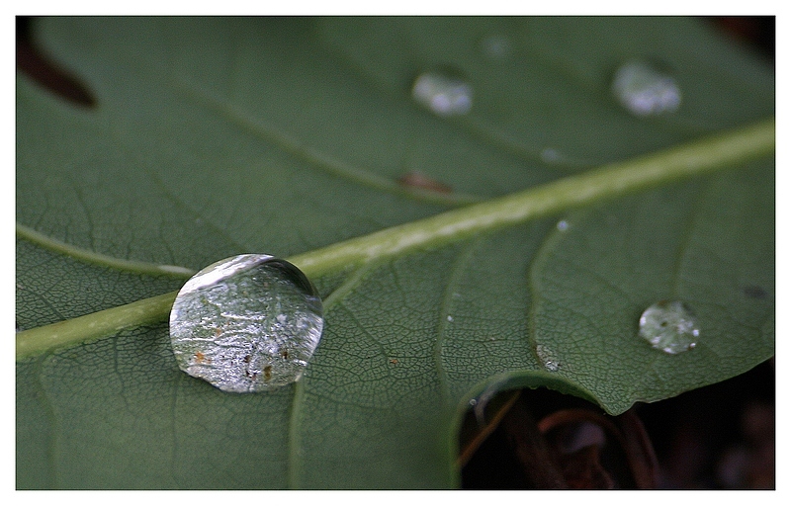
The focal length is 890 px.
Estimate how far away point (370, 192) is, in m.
0.043
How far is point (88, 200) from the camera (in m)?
0.040
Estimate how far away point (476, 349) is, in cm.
3.6
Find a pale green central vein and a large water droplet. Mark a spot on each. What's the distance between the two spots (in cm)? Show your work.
Pale green central vein: at (450, 225), depth ~ 4.1 cm
Large water droplet: at (247, 323), depth ~ 3.5 cm
Gap in the image plane ~ 0.9 cm
Depth gap = 4.1 - 3.5 = 0.6 cm
Straight-line distance = sqrt(gap in the image plane**2 + depth gap**2) = sqrt(0.9**2 + 0.6**2) = 1.1 cm
